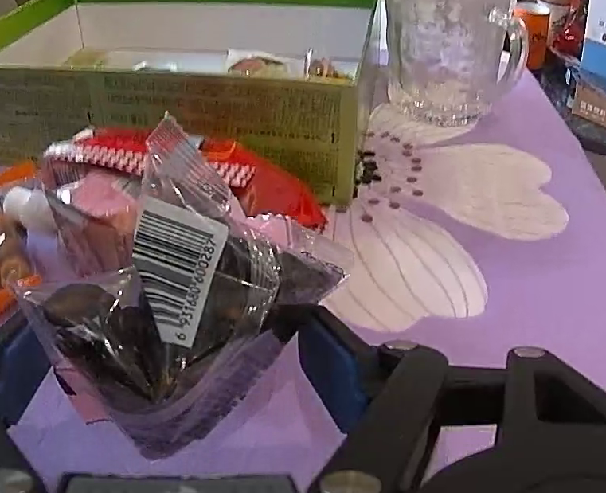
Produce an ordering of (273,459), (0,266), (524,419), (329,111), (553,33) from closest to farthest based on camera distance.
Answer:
(524,419)
(273,459)
(0,266)
(329,111)
(553,33)

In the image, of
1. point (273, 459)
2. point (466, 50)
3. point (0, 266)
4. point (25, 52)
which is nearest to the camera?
point (273, 459)

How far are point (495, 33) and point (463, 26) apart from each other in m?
0.020

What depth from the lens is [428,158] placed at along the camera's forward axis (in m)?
0.334

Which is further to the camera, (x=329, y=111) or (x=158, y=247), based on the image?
(x=329, y=111)

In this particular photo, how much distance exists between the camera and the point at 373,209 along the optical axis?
29.6 centimetres

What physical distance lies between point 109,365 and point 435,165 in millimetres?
253

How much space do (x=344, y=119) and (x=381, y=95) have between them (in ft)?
0.449

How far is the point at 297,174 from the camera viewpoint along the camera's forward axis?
28.6 centimetres

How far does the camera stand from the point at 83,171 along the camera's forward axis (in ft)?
0.670

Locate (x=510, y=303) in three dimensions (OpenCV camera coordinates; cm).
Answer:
(9.0, 2.6, 24.3)

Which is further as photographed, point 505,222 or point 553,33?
point 553,33

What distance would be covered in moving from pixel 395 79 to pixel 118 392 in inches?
11.86

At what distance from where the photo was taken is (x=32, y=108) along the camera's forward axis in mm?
292

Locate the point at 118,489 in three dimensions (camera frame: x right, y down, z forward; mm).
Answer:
(-18, 26, 56)

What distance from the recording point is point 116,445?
18.8 cm

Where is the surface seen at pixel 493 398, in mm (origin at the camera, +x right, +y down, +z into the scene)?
(32, 25, 91)

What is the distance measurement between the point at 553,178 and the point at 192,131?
20.4 centimetres

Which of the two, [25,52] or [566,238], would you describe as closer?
[566,238]

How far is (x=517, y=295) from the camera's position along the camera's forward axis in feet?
0.808

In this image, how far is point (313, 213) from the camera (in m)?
0.274

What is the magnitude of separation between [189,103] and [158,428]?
19.0 cm

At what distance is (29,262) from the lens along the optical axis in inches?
8.59
